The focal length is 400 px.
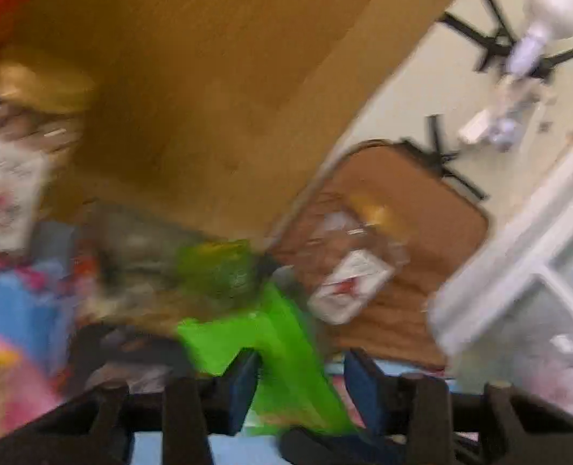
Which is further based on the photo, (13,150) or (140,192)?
(140,192)

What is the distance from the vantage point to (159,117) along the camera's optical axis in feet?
1.30

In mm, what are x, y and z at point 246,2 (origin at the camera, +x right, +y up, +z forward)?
(-41, 228, 348)

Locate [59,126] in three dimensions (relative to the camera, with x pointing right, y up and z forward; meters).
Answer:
(-0.168, 0.081, 0.256)

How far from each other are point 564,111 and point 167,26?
0.64 metres

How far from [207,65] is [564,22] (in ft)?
1.30

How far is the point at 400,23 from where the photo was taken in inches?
15.80

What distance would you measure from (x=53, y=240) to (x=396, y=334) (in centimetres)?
50.2

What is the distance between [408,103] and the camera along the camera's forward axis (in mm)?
476

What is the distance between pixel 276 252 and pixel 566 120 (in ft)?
1.86

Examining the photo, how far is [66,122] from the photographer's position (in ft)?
0.85

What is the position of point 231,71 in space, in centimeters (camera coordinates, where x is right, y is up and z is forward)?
(-5.8, 16.8, 39.1)

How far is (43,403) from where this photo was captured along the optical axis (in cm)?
20.9

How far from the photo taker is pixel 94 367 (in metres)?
0.21

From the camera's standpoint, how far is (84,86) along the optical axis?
10.41 inches

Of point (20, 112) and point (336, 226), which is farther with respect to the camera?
point (336, 226)

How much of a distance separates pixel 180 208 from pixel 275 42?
0.22m

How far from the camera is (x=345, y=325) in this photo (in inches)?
19.64

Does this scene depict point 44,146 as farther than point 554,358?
No

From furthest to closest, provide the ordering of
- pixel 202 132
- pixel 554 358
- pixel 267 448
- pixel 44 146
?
pixel 554 358, pixel 202 132, pixel 267 448, pixel 44 146

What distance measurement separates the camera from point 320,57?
406mm

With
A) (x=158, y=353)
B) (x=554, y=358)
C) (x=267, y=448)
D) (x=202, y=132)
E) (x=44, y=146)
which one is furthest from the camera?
(x=554, y=358)

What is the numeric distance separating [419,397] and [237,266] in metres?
0.30
